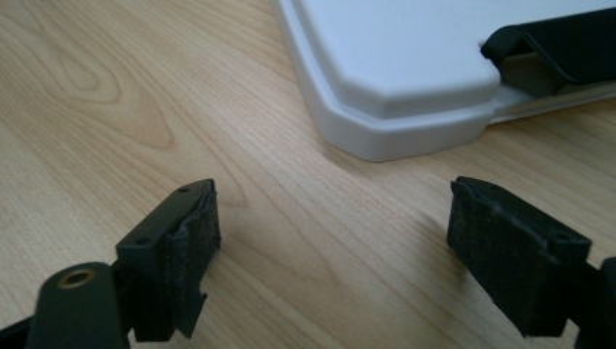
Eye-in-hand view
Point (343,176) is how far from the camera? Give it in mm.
116
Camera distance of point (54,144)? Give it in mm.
123
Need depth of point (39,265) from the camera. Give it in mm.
101
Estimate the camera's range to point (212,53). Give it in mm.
148
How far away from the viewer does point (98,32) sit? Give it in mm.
155
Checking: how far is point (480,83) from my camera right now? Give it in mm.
101
